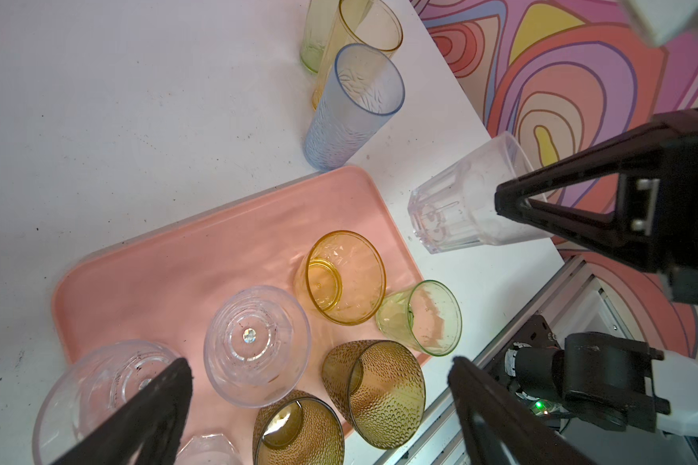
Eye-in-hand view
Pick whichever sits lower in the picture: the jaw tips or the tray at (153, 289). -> The jaw tips.
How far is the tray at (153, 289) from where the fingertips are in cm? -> 24.3 centimetres.
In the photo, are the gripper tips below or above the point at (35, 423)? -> Above.
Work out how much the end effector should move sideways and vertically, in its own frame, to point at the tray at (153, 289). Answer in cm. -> Left: 16.8 centimetres, down: 9.0 centimetres.
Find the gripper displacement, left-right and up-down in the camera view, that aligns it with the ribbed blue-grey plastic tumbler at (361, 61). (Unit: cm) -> Right: 4.7 centimetres, up: 10.4 centimetres.
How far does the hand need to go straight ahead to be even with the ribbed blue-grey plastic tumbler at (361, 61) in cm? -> 27.5 centimetres.
